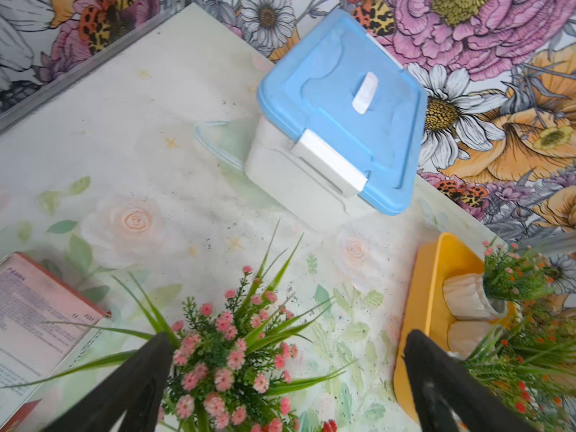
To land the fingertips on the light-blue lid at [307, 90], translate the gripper 20mm right, 74mm up and 279mm forward.
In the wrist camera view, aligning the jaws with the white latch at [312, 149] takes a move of 23mm right and 20mm up.
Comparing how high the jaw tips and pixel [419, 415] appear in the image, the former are higher.
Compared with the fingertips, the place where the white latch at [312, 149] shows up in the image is higher.
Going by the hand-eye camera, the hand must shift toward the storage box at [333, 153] up.
